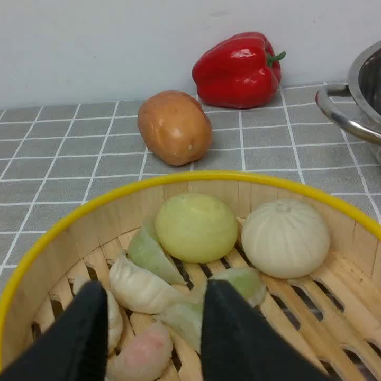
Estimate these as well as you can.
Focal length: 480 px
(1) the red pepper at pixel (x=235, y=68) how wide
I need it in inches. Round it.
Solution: Approximately 3 in
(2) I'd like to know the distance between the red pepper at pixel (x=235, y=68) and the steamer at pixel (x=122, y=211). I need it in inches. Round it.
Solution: Approximately 9 in
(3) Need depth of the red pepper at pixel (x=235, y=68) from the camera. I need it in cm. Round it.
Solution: Approximately 48 cm
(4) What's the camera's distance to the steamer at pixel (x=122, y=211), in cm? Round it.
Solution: Approximately 35 cm
